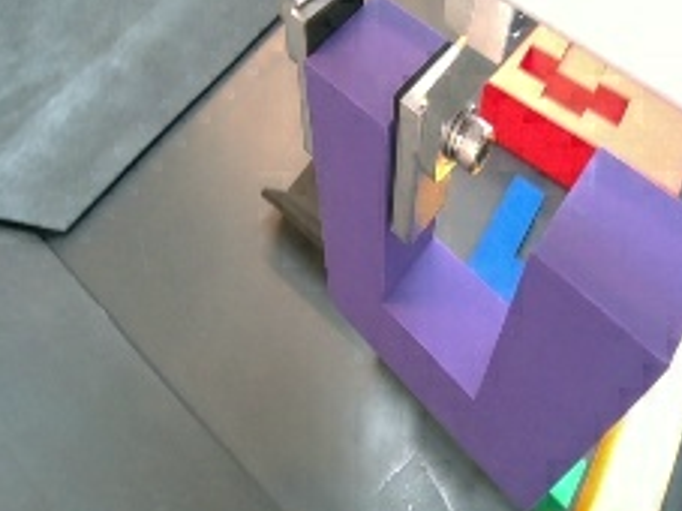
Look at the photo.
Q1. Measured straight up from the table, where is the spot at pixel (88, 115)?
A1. approximately 0.042 meters

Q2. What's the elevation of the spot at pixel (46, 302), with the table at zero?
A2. approximately 0.037 meters

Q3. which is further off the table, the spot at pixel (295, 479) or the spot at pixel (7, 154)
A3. the spot at pixel (7, 154)

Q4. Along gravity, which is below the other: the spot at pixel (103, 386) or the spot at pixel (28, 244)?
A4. the spot at pixel (28, 244)

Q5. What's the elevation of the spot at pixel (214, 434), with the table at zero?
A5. approximately 0.000 meters

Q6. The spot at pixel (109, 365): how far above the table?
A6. approximately 0.032 meters

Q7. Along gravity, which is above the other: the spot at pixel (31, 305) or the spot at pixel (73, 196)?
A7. the spot at pixel (31, 305)

